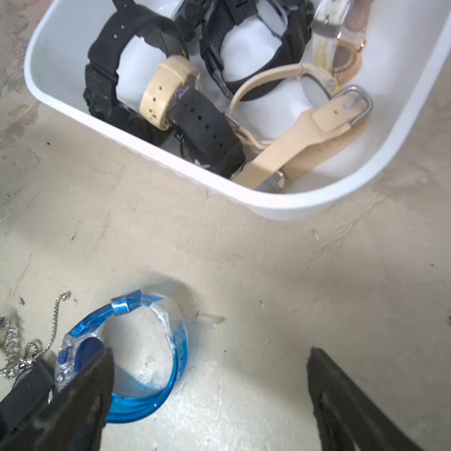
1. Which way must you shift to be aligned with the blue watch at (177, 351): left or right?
left
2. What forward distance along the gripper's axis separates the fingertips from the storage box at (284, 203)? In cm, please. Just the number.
3.5
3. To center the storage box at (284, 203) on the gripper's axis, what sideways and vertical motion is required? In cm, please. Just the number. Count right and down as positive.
(2.9, -4.8)
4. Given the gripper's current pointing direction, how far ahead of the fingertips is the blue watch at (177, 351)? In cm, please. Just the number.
3.9
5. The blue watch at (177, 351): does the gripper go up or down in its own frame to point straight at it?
down
